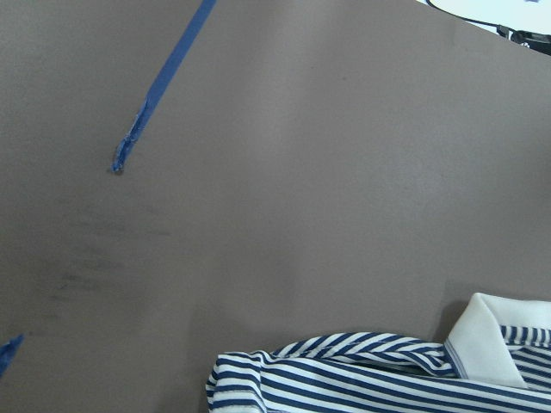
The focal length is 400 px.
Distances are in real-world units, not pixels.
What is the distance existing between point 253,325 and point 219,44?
0.207m

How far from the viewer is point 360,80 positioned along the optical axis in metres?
0.316

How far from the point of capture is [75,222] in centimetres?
23.7

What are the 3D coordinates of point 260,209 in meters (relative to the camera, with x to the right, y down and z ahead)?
(-0.010, 0.000, 0.261)

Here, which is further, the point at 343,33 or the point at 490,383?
the point at 343,33

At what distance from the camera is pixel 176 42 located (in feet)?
0.971

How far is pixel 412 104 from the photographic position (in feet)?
1.039

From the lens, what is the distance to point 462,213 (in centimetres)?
29.0

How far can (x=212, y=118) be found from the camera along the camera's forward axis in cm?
27.9

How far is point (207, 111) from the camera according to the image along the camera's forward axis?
28.0 centimetres

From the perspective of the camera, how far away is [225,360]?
210 millimetres

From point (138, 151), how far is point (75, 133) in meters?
0.041

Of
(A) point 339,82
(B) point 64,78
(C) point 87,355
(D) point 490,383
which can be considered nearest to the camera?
(C) point 87,355

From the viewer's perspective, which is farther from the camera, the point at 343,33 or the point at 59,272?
the point at 343,33

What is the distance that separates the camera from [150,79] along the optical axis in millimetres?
281

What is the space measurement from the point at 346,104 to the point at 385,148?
0.147ft

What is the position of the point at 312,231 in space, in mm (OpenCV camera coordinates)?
(24, 15, 263)

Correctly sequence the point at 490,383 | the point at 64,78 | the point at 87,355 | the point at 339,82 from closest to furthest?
the point at 87,355 → the point at 490,383 → the point at 64,78 → the point at 339,82

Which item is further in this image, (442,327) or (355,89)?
(355,89)

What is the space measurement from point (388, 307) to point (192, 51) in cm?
22.7

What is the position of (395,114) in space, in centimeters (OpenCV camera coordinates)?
(9.3, -7.3, 31.0)

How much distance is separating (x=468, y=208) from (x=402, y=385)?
0.453ft

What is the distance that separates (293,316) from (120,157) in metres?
0.148
